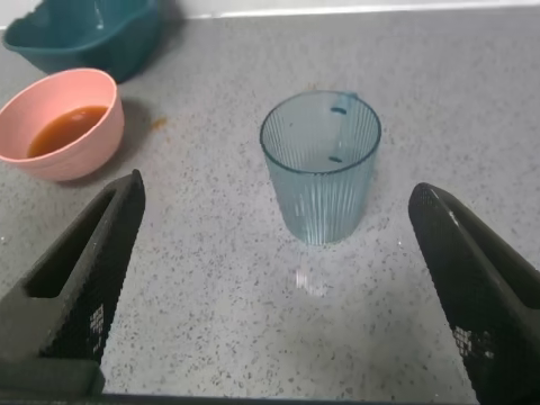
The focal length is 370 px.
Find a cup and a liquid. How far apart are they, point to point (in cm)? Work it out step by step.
Cup: at (321, 127), depth ≈ 30.9 cm
Liquid: at (71, 125), depth ≈ 45.3 cm
Offset across the image ≈ 28.3 cm
Depth offset = 45.3 − 30.9 = 14.4 cm
Distance = √(offset across the image² + depth offset²) = √(28.3² + 14.4²) = 31.8 cm
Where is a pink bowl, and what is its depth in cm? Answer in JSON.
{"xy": [79, 88], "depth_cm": 44.6}
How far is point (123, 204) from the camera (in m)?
0.106
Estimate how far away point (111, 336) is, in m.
0.308
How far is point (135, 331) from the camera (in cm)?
30.8
